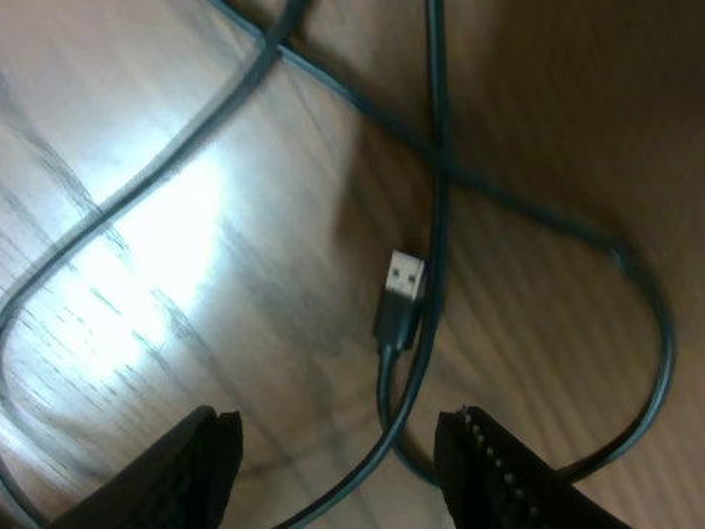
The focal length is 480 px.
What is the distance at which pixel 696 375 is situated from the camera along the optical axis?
17.9 centimetres

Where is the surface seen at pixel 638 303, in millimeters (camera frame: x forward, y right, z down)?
(165, 98, 13)

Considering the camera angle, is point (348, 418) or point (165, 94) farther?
point (348, 418)

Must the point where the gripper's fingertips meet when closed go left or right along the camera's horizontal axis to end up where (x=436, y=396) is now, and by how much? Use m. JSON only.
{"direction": "right", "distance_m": 0.034}

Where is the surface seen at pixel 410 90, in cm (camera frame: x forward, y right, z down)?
(13.4, 1.6, -4.9)

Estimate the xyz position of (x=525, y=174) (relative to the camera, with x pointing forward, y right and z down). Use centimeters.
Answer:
(14.5, 5.2, -2.7)

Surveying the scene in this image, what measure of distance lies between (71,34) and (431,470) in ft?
0.62

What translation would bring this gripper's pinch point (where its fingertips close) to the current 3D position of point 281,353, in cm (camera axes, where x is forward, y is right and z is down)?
(6.9, -2.1, -0.3)

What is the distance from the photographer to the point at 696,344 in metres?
0.17

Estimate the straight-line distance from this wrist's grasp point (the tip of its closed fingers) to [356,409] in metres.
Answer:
0.08

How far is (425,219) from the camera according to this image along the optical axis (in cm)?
14.9

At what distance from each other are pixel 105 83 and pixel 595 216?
0.493ft

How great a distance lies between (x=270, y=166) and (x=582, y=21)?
94 millimetres

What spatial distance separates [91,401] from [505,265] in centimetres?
15.2

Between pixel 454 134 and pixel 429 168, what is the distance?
1.2 cm

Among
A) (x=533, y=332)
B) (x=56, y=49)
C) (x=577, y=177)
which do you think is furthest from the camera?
(x=533, y=332)

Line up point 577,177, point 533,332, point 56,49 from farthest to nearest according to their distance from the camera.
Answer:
point 533,332 > point 577,177 > point 56,49

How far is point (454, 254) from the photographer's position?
15.4 cm

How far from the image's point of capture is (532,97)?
0.447 feet

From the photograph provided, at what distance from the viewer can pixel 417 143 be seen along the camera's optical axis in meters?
0.14

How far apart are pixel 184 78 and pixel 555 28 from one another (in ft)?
0.33

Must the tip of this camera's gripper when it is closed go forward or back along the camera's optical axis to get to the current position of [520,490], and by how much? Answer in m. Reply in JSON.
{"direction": "back", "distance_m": 0.031}

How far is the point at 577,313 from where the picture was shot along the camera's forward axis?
165 mm

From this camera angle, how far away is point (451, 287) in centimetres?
15.8

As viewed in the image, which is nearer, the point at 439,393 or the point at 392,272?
the point at 392,272

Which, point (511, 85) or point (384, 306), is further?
point (384, 306)

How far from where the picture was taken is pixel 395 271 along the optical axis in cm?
15.4
